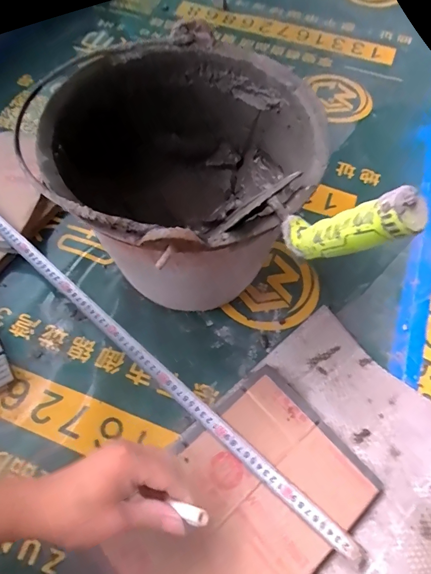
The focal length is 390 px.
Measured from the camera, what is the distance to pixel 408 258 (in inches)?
25.05

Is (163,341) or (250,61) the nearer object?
(250,61)

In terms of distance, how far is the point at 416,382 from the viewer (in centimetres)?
54.0

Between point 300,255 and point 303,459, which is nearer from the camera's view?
point 300,255

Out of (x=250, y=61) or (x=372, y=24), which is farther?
(x=372, y=24)

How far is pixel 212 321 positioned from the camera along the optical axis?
0.58 m

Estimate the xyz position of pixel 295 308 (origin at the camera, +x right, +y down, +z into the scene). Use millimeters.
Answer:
(123, 33, 592)

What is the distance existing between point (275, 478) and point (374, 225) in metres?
0.32

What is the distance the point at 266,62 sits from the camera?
477 millimetres

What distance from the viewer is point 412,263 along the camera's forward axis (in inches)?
24.91

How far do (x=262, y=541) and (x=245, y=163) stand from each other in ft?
1.57

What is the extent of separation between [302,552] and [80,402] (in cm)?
32.1

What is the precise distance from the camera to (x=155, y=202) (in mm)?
575

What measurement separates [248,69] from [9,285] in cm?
46.6

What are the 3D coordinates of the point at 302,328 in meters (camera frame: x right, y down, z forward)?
(0.129, 0.061, 0.571)

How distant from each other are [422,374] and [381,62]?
75.6 centimetres

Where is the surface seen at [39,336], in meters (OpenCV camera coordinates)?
(-0.256, 0.072, 0.561)

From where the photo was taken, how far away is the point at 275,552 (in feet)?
1.37

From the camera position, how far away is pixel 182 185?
22.93 inches

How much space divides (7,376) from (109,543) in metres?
0.26

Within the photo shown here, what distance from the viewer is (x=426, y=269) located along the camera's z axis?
0.63 metres

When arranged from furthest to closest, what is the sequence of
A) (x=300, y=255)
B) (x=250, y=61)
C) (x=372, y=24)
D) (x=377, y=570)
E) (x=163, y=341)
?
(x=372, y=24)
(x=163, y=341)
(x=250, y=61)
(x=377, y=570)
(x=300, y=255)

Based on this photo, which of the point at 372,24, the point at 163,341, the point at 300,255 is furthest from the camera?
the point at 372,24
